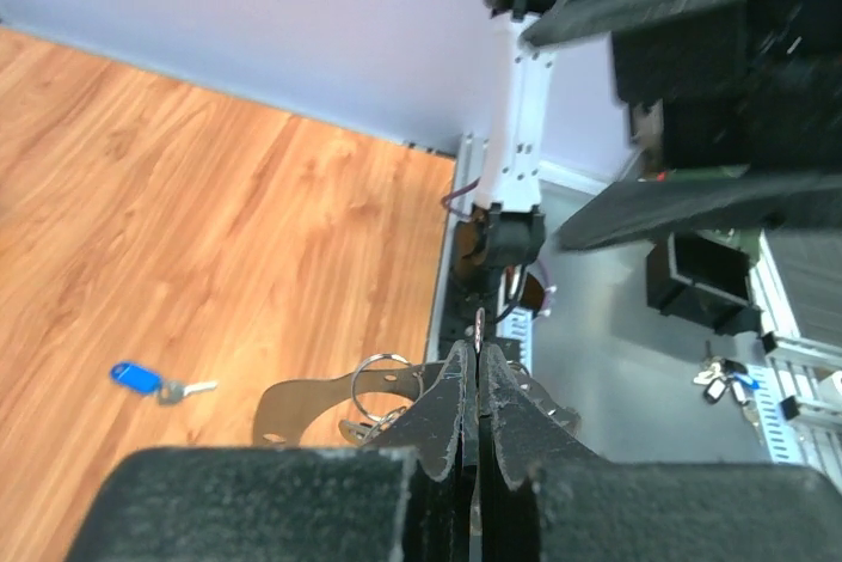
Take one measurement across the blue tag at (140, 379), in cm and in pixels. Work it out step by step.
Real span ≈ 4.9 cm
Opposite edges: (114, 366), (159, 389)
Apparent span = √((159 - 114)² + (389 - 366)²) = 51 px
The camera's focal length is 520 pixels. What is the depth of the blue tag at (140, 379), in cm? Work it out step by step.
Depth = focal length · real span / apparent span = 520 · 4.9 / 51 = 50.0 cm
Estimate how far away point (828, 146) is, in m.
0.184
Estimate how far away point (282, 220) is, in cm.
65.7
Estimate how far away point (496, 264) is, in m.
0.583
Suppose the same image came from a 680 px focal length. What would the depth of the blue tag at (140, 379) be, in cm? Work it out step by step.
Depth = focal length · real span / apparent span = 680 · 4.9 / 51 = 65.3 cm
